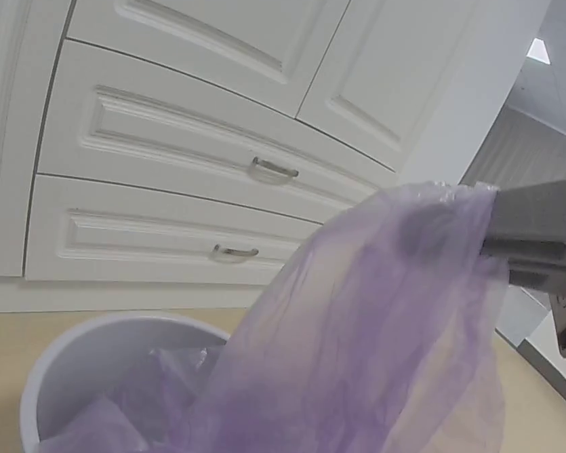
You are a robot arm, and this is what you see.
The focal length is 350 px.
Is point (98,193) farther from the camera than point (499,132)? (Y/N) N
Depth estimate for point (402,237), please. Answer in m. No need to be exact. Reply in plain English. Estimated at 0.12m.
How do point (163,277) and point (170,55) compare, which is closer to the camera? Reply in plain English. It looks like point (170,55) is nearer.
What's the depth of point (74,143) in this frame (m)? No need to be exact. Reply in plain English. Maybe 0.44m.
In this photo, does point (230,165) lie less than 1m from the point the shot was taken from? (Y/N) Y
